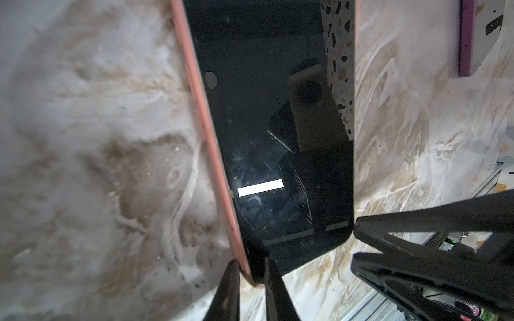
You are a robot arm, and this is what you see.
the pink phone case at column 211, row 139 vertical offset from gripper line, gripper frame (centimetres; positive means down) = -7
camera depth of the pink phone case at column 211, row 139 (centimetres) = 7
